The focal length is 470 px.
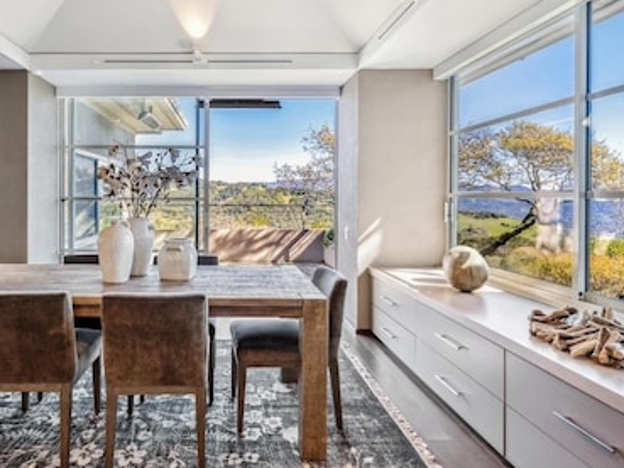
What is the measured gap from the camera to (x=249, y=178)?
506 centimetres

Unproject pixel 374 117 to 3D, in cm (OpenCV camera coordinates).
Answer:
(53, -108, 437)

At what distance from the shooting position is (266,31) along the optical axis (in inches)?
156

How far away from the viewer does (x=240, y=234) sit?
5.23m

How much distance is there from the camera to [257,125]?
499cm

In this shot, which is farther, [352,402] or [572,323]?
[352,402]

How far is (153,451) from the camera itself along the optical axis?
224 centimetres

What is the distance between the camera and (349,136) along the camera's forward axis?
4625 millimetres

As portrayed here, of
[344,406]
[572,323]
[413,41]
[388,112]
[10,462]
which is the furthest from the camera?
[388,112]

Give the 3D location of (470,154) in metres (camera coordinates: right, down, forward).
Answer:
(1.28, -0.68, 4.18)

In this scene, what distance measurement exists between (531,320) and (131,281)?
2088mm

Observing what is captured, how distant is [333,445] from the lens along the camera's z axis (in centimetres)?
248

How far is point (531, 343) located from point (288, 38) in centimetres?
305

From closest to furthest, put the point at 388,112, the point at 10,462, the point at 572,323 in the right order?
1. the point at 10,462
2. the point at 572,323
3. the point at 388,112

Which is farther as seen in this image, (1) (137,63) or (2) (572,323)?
(1) (137,63)

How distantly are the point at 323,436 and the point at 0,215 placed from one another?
3549mm

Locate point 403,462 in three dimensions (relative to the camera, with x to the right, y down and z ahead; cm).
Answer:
(39, 106, 238)

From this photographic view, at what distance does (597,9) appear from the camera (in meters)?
2.82

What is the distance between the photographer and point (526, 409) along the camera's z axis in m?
2.27

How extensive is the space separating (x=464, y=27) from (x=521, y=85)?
57cm

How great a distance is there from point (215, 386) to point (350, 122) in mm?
2746

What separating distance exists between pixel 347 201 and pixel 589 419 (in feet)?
10.0

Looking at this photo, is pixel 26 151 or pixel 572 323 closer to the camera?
pixel 572 323
